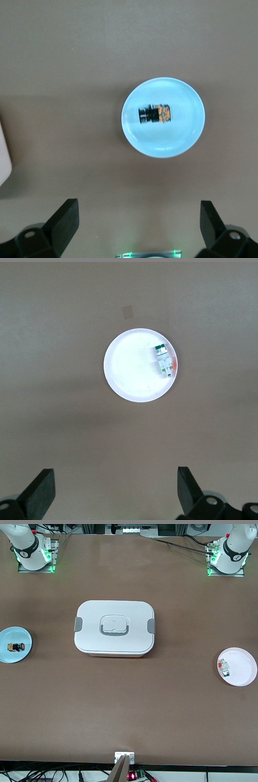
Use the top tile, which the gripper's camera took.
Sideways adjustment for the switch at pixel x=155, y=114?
The lateral offset of the switch at pixel x=155, y=114 from the gripper fingertips is 15 mm right.
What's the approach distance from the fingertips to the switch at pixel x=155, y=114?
The gripper's remaining advance to be level with the switch at pixel x=155, y=114 is 287 mm.
